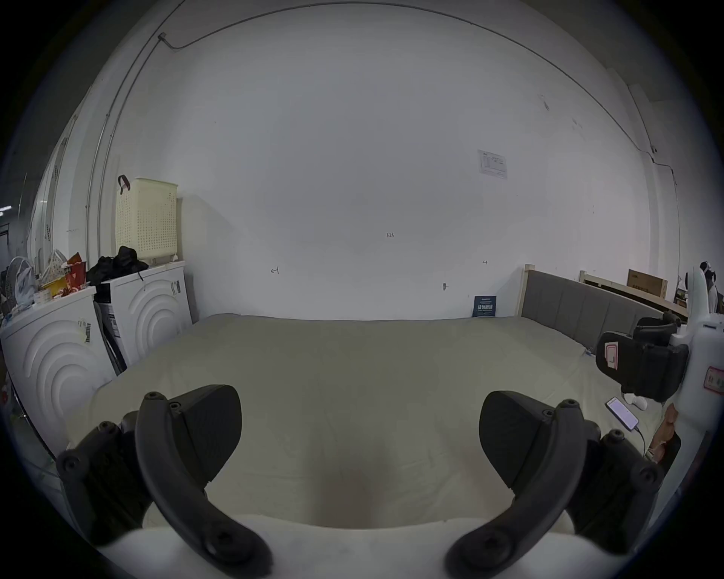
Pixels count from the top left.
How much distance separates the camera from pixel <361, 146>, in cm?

roughly 100.1 cm

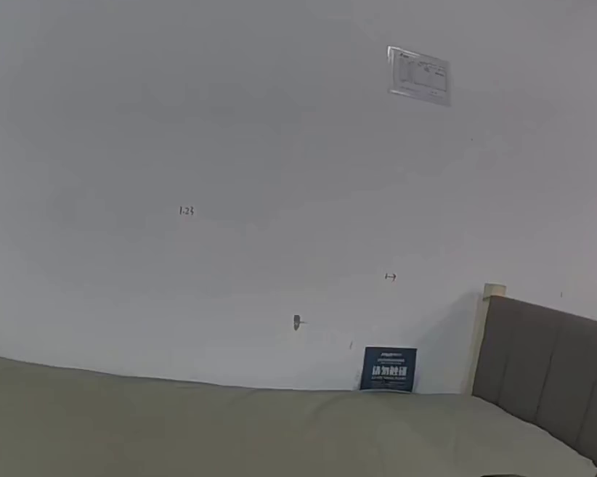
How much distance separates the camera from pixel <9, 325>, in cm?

roughly 97.6 cm

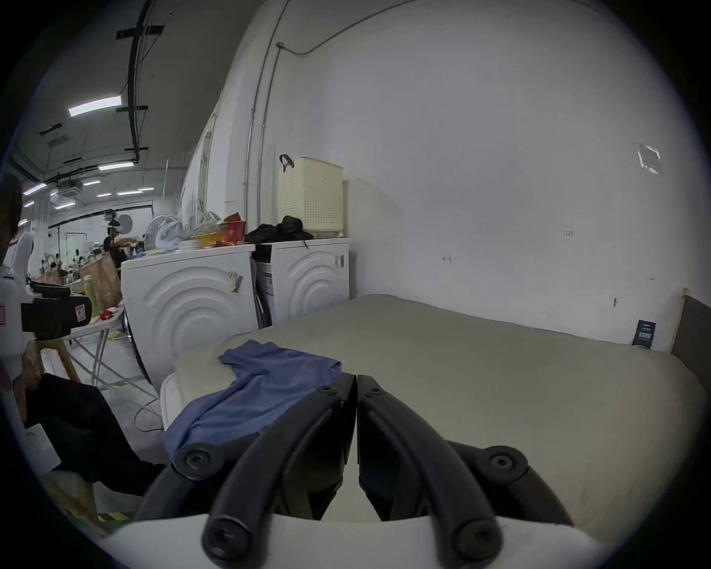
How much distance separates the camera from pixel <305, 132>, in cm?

roughly 155.4 cm

